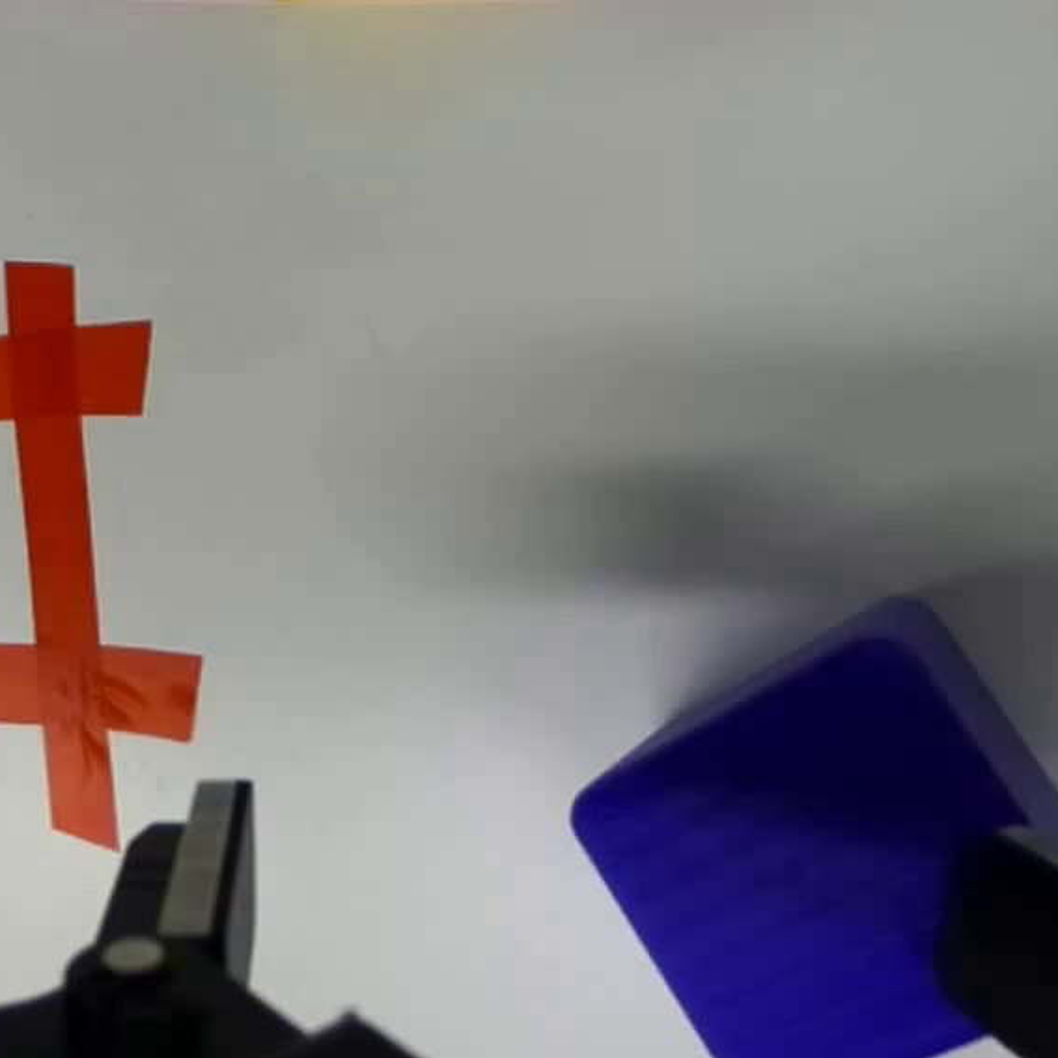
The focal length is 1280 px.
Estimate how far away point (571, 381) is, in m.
0.215
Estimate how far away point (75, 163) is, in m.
0.257
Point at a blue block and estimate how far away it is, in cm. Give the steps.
Position in the image: (777, 879)
Endpoints: (740, 685), (960, 1045)
Size in pixels = √((960 - 740)² + (1045 - 685)²) = 422 px
True size ≈ 5.1 cm
Depth = focal length · true size / size in pixels = 1280 · 5.1 / 422 = 15.5 cm
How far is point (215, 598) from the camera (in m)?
0.256
